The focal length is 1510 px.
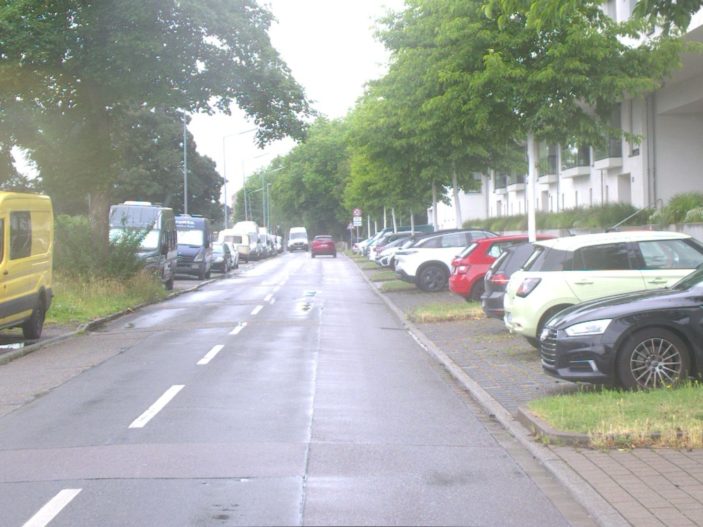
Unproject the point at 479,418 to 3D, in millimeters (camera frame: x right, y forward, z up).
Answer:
(1143, 13499, -1384)

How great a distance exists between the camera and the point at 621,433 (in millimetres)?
11210

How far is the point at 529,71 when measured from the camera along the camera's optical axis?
28248 mm

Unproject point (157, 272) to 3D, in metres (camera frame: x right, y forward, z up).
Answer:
(-5.12, 39.62, -0.23)

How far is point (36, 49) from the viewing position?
3480cm

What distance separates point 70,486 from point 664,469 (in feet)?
12.7

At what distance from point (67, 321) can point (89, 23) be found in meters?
11.1

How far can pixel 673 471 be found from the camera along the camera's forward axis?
32.4ft

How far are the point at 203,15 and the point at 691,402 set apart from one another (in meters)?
25.0

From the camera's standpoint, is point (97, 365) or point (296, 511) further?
point (97, 365)

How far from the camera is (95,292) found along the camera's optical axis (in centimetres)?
3709

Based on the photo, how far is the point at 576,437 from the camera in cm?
1114

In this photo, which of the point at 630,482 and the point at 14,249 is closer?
the point at 630,482

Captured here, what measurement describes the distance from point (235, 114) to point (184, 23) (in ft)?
9.75

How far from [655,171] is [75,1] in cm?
2947

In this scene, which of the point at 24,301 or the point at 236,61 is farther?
the point at 236,61

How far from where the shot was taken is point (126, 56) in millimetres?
35715

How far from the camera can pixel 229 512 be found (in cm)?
848

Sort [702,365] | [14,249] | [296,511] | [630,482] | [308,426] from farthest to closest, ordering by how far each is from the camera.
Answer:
[14,249] → [702,365] → [308,426] → [630,482] → [296,511]

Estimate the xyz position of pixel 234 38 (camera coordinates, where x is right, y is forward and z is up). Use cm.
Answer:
(-286, 3692, 548)

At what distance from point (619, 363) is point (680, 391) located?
0.66 m

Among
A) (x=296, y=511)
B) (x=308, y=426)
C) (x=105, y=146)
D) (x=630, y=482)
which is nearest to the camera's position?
(x=296, y=511)

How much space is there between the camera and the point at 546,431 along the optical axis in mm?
11606
